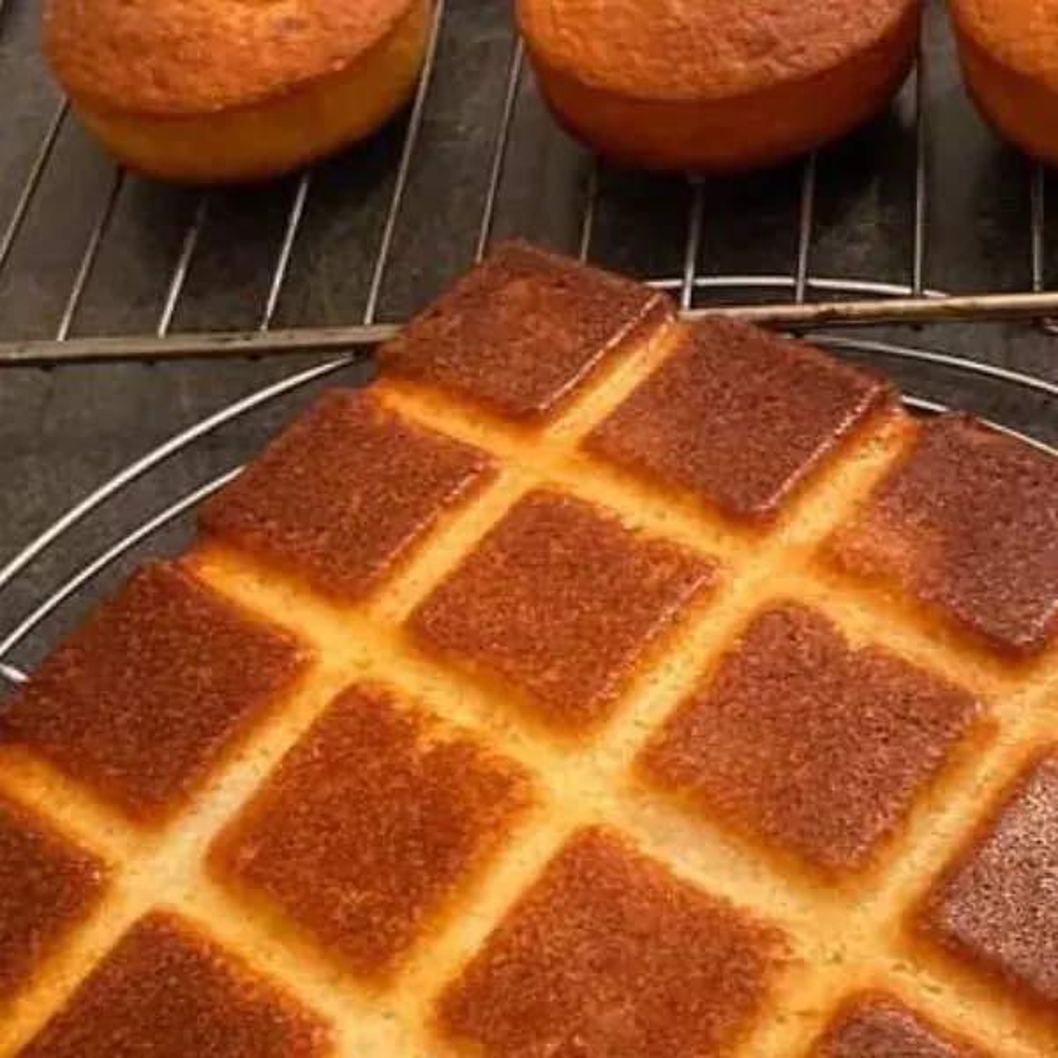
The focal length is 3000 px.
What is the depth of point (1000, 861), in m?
0.528
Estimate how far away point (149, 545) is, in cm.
70.9
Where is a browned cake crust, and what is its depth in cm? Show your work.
Pixel: (810, 737)
Opposite edges: (648, 748), (965, 730)
Apparent size = sqrt((965 - 648)^2 + (748 - 730)^2) = 318 px
Physical size ≈ 5.8 cm
Depth = focal length * physical size / apparent size = 3000 * 5.8 / 318 = 54.7 cm
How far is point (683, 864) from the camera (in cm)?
54.3
